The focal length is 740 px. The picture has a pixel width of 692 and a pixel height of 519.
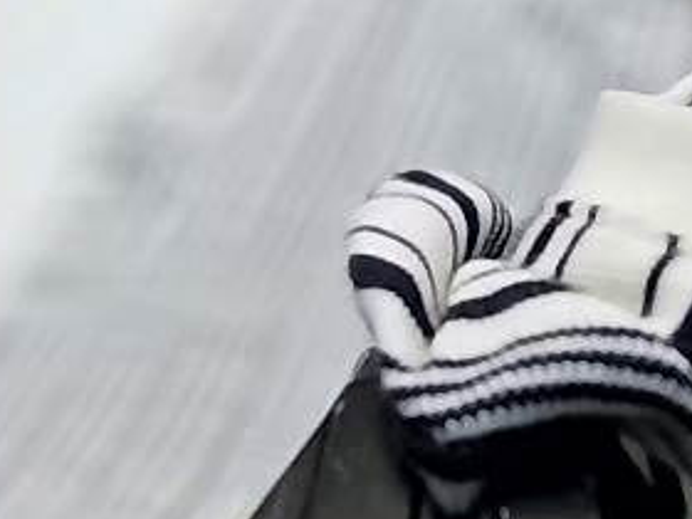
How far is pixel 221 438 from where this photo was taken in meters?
0.230

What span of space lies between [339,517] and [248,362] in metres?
0.186

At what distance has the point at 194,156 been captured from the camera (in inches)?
13.12

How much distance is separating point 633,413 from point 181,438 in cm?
19.7

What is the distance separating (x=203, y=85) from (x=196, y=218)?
0.280ft

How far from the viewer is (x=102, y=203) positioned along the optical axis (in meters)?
0.340

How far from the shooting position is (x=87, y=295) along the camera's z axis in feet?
1.001

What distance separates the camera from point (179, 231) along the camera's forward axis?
1.007 feet

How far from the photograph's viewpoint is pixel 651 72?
0.242 meters

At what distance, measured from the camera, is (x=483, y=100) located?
0.890 feet

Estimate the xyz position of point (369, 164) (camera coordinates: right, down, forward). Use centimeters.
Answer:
(0.9, -3.5, 28.1)

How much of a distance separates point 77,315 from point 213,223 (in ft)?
0.195

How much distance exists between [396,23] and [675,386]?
287mm

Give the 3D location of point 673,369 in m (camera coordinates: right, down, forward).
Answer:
(0.027, 0.009, 0.058)

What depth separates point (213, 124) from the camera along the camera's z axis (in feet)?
1.119

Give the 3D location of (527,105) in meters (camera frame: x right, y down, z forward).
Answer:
(0.063, -0.054, 0.259)

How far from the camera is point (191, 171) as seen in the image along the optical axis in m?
0.328

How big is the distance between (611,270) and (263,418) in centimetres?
17.3
